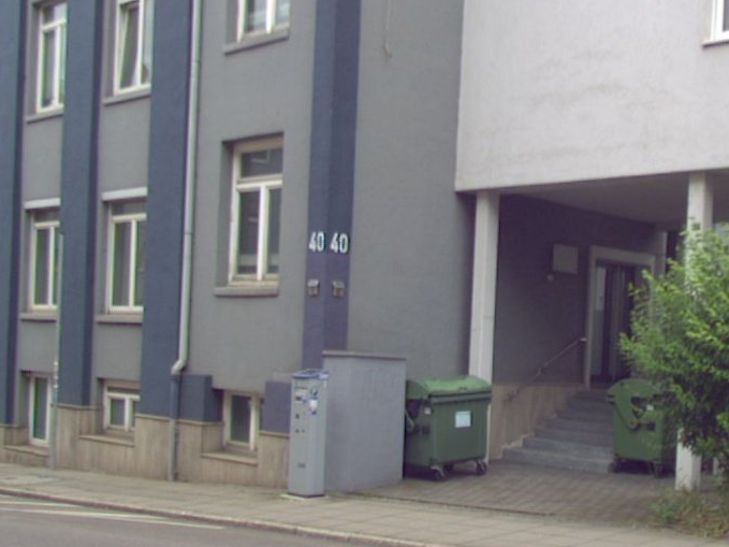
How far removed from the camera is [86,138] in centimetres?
2030

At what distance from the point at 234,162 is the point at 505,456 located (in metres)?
6.39

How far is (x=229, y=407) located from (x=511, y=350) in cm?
478

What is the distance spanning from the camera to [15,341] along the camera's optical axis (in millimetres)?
22307

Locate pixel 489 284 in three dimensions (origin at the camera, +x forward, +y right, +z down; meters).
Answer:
(16.85, 1.97, 0.16)

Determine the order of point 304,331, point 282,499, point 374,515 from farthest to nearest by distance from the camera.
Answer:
point 304,331 > point 282,499 > point 374,515

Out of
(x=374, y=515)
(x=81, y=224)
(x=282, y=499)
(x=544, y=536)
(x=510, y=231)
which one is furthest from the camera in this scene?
(x=81, y=224)

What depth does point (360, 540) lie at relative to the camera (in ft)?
36.6

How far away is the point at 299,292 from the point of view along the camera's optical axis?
15.8m

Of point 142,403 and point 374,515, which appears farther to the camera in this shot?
point 142,403

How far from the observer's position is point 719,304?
1018cm

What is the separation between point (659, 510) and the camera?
36.1 feet

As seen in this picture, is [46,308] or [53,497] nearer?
[53,497]

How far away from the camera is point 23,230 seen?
73.1 ft

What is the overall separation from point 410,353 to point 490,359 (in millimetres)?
1341

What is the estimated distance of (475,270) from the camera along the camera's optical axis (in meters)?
16.9

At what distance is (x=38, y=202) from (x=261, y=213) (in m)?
6.88

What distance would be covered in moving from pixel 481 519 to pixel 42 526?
5167 millimetres

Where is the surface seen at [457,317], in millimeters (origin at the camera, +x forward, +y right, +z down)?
(17142, 1522, 688)

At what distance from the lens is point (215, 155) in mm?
17570

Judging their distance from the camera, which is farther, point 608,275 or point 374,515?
point 608,275

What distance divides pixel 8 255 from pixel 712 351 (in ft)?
52.6

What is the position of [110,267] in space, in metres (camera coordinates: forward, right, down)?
(20.11, -4.55, -0.08)
